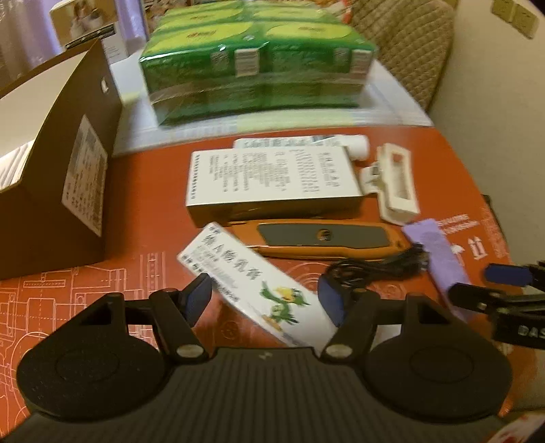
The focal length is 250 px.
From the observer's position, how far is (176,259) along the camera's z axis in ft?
0.658

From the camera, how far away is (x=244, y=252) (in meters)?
0.177

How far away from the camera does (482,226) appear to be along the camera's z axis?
0.223m

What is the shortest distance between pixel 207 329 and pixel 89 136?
0.206 meters

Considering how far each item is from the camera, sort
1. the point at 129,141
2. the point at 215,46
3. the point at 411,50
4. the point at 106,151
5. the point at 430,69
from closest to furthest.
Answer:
the point at 215,46 < the point at 106,151 < the point at 129,141 < the point at 411,50 < the point at 430,69

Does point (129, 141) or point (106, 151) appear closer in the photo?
point (106, 151)

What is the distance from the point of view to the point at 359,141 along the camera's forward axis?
23.8cm

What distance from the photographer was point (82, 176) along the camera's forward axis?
0.176 m

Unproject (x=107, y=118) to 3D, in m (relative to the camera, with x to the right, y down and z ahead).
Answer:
(-0.189, -0.116, 0.244)

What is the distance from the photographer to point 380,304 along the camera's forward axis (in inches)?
3.50

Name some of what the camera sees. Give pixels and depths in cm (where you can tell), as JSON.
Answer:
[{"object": "green bird", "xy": [252, 282]}, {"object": "open brown cardboard box", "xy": [61, 191], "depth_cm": 13.9}, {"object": "orange utility knife", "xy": [320, 239], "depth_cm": 19.4}]

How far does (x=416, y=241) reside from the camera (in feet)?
0.663

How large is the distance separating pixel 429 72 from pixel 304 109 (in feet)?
2.171

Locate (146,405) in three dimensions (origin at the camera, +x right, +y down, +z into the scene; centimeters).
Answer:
(-2.5, 4.0, 3.8)

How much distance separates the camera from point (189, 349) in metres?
0.061

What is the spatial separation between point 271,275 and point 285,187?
0.069 m

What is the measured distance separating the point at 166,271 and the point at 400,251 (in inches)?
7.58

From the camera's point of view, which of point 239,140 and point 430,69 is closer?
point 239,140
